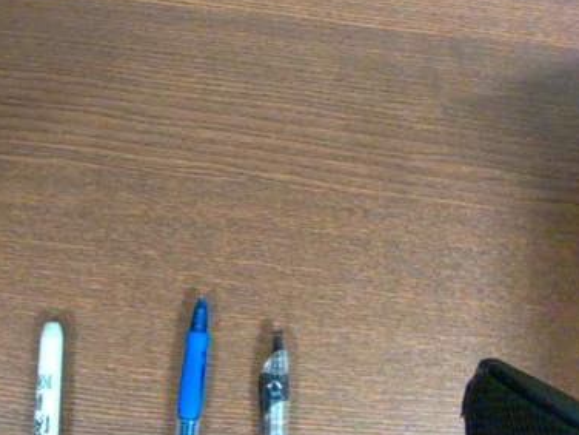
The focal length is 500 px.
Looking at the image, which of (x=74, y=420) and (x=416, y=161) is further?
(x=416, y=161)

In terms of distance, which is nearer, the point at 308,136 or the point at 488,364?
the point at 488,364

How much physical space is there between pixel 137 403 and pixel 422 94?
0.758 ft

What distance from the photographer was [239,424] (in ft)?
0.808

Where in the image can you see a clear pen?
[274,411]

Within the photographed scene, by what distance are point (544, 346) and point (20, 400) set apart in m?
0.269

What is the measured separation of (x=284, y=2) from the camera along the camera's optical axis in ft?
0.993

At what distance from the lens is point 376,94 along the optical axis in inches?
11.70

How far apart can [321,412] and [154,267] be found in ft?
0.366

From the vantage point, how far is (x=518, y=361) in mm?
274

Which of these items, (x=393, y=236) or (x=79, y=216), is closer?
(x=79, y=216)

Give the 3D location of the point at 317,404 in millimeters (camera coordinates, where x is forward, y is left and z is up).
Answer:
(254, -14, -94)

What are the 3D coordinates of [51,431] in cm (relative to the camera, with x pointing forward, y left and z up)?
(22.4, 11.2, -10.1)

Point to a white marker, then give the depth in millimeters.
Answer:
(48, 411), 225 millimeters

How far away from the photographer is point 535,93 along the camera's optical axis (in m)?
0.312

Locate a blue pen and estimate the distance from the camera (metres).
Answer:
(193, 394), 0.235 metres

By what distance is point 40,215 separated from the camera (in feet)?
0.831

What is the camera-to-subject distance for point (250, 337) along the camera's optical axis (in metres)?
0.256

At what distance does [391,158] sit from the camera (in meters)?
0.289

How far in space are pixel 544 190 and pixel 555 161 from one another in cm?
2.0
